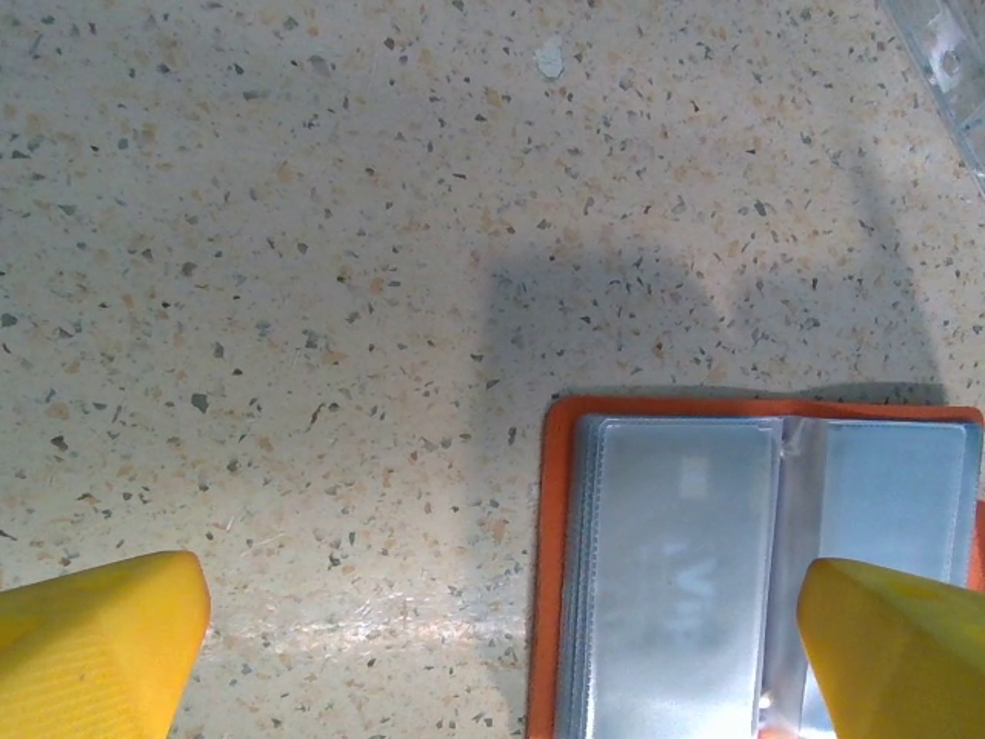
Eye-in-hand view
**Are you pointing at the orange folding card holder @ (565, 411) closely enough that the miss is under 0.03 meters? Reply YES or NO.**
YES.

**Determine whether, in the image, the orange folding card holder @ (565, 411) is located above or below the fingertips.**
Above.

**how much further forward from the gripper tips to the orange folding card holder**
0.067 meters.

